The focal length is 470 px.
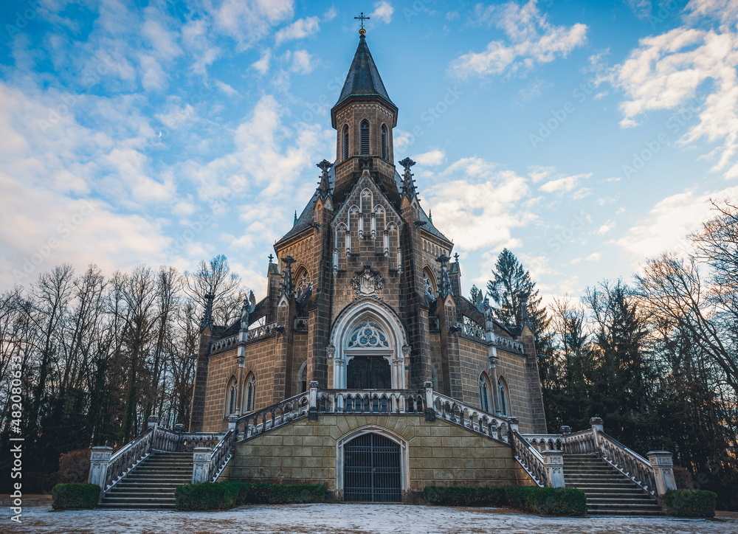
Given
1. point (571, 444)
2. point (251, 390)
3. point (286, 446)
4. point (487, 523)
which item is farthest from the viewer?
point (251, 390)

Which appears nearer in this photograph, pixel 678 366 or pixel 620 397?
pixel 678 366

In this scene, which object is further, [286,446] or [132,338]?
[132,338]

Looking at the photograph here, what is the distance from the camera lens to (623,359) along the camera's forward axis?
32.8 m

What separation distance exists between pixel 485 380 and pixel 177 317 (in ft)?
79.9

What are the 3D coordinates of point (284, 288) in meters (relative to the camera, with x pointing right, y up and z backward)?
(-4.02, -1.00, -22.44)

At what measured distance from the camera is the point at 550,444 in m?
20.1

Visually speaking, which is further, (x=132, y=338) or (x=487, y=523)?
(x=132, y=338)

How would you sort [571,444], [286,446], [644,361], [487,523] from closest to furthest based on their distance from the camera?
1. [487,523]
2. [286,446]
3. [571,444]
4. [644,361]

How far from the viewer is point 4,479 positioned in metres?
24.2

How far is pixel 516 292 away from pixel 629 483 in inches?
1392

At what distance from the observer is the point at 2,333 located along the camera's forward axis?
28672 mm

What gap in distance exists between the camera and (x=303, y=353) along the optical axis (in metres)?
21.5

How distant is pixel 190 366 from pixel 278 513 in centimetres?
2541

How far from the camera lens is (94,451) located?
13.8 metres

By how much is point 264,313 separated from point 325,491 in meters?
13.7

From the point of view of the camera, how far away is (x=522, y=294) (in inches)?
1185

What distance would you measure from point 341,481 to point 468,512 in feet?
15.4

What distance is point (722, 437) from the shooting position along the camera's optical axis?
77.6 ft

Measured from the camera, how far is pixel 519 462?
612 inches

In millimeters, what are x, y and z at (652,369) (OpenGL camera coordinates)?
(18722, -6762, -31234)

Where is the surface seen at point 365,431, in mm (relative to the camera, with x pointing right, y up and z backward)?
(-116, -5737, -16422)

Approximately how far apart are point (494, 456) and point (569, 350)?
27231 millimetres
